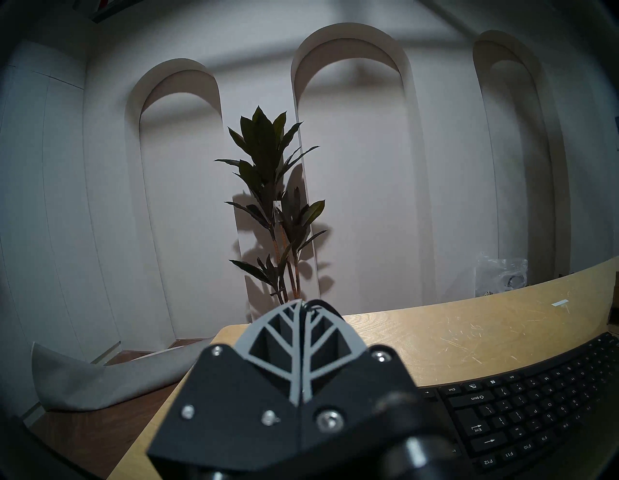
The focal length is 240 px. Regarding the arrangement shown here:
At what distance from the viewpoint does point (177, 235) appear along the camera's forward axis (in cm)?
183.4

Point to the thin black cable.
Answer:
[323, 304]

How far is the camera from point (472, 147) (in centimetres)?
142.1

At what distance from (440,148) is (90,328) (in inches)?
111.93

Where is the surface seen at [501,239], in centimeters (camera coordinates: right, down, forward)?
(154.1, 0.9, 166.4)

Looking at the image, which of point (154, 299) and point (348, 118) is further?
point (154, 299)

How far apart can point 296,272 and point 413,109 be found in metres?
1.357

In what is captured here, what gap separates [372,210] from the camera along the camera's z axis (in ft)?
5.615

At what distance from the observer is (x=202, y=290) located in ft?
6.207

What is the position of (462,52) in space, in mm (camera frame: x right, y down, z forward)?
(1102, -1304, 1335)

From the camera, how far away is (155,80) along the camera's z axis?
1.602 m

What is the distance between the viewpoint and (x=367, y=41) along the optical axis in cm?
153.3

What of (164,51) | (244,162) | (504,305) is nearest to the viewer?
(504,305)

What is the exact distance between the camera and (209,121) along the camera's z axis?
1.691m

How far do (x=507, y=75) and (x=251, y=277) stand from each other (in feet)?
8.590

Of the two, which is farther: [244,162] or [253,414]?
[244,162]

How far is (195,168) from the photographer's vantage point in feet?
5.726

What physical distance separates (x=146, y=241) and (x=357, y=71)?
81.43 inches
